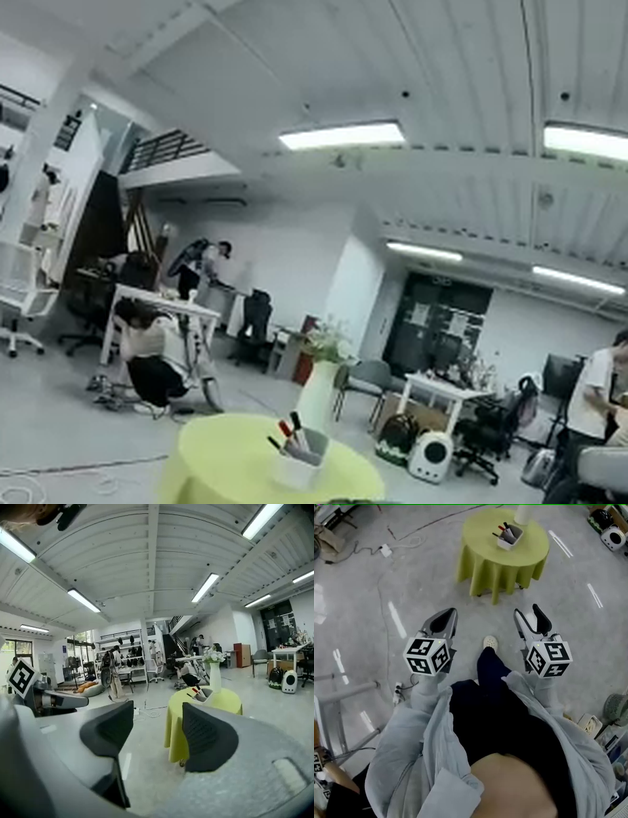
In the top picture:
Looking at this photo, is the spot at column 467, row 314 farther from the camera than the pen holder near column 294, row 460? yes
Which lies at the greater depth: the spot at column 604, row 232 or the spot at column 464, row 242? the spot at column 464, row 242
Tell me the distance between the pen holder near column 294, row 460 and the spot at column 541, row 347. 5.31 metres
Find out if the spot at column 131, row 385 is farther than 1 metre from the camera yes
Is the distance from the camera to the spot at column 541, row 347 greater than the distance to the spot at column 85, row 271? yes
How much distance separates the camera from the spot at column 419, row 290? 5.25 metres
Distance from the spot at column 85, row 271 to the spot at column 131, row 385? 1.72 metres
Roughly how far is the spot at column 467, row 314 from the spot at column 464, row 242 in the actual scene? 1.22 metres
